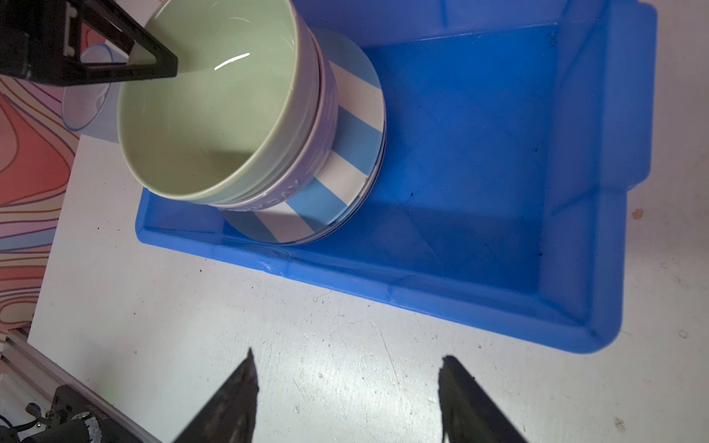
[INFO] the white lettered dish at 306,175 distance from viewpoint: 21.1 centimetres.
[INFO] direct distance the white lettered dish at 306,175–the blue-and-white striped plate at 354,129: 7.1 centimetres.
[INFO] the blue-and-white striped plate at 354,129 depth: 25.4 centimetres.
[INFO] the spot at pixel 515,431 vs the spot at pixel 598,404 nearer: The spot at pixel 515,431.
[INFO] the spot at pixel 147,61 distance from lens: 21.2 centimetres.
[INFO] depth reading for the spot at pixel 676,52: 21.4 centimetres.
[INFO] the spot at pixel 481,158 depth (from camera): 25.3 centimetres.
